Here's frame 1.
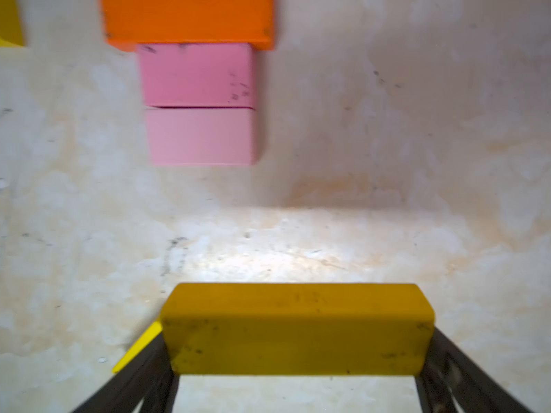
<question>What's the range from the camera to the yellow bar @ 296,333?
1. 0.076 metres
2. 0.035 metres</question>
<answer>1</answer>
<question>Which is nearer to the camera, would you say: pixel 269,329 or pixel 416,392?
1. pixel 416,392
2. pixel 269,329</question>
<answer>2</answer>
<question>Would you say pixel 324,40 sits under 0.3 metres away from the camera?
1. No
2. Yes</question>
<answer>2</answer>
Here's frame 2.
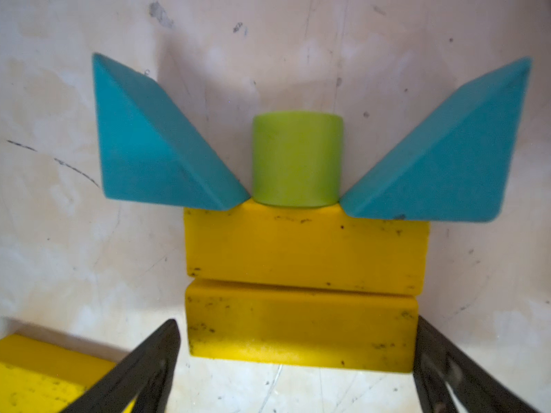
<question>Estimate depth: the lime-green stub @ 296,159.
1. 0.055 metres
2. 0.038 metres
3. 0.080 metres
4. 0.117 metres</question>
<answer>3</answer>
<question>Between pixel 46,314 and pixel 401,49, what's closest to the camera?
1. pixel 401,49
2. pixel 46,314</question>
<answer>1</answer>
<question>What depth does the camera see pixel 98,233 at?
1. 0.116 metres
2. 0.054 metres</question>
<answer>1</answer>
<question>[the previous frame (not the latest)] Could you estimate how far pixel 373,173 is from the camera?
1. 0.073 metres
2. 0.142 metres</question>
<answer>2</answer>
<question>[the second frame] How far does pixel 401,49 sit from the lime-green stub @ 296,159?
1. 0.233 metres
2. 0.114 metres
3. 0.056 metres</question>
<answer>3</answer>
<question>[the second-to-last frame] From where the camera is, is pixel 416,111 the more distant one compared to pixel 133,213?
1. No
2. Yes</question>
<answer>1</answer>
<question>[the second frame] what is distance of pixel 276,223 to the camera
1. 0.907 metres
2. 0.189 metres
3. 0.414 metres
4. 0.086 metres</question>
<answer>4</answer>
